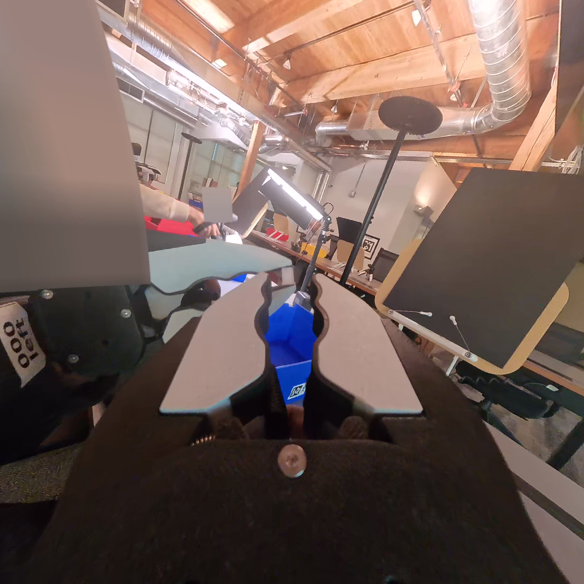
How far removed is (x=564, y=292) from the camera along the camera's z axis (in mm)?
473

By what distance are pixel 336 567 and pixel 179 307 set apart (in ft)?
0.47

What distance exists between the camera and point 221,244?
0.494 feet

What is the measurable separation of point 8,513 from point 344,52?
4.98 meters

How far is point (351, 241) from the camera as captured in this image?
232.5 cm

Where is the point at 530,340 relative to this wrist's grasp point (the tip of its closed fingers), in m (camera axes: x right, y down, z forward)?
(0.469, 0.104, 0.338)

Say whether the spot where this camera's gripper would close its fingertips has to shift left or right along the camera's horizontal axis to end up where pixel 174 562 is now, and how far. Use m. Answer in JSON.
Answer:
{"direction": "left", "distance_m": 0.018}

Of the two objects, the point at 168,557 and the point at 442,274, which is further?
the point at 442,274

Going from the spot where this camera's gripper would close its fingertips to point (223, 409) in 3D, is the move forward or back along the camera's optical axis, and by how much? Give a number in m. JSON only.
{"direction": "back", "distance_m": 0.081}

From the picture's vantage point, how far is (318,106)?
4.98 m

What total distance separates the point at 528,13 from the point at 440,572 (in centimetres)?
388.3

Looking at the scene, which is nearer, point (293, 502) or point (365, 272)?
point (293, 502)

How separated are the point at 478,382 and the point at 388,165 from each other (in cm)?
151.8

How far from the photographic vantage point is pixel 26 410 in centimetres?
12.4

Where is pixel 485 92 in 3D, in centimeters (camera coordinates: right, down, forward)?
(234.2, -240.8, 296.4)

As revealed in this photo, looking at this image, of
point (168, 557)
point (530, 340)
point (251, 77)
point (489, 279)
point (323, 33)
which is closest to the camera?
point (168, 557)

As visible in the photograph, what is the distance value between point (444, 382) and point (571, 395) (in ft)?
6.14

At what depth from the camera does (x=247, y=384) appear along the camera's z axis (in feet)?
0.23

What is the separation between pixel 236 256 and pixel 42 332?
115 millimetres

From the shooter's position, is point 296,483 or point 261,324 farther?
point 261,324

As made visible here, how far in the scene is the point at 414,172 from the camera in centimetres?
479.0

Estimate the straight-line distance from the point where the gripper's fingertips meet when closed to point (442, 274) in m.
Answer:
0.60

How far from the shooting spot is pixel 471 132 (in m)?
2.85

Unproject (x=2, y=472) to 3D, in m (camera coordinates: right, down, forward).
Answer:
(-0.332, 0.208, 0.281)

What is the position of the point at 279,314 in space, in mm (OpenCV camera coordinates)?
(-31, 54, 597)

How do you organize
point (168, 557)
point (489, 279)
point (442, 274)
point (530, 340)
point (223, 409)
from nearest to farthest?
1. point (168, 557)
2. point (223, 409)
3. point (530, 340)
4. point (489, 279)
5. point (442, 274)

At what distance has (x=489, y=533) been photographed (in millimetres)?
41
